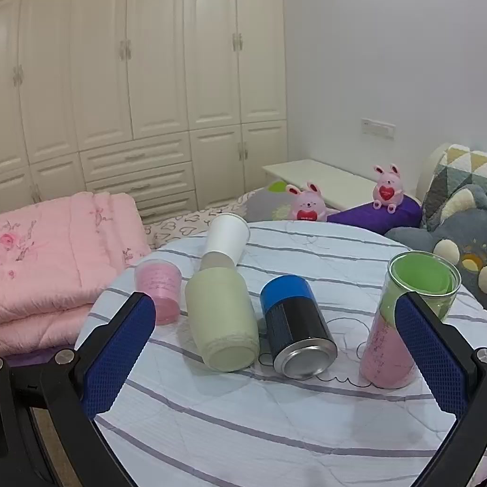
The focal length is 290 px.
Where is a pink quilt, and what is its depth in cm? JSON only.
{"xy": [79, 246], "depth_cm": 86.5}
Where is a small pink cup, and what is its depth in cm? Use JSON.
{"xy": [157, 278], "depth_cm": 34.6}
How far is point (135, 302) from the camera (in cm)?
9.6
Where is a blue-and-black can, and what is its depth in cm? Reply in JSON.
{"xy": [304, 350], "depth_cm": 24.6}
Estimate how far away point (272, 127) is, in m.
2.23
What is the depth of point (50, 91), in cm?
134.7
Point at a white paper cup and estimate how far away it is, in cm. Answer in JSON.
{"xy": [228, 233], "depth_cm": 44.9}
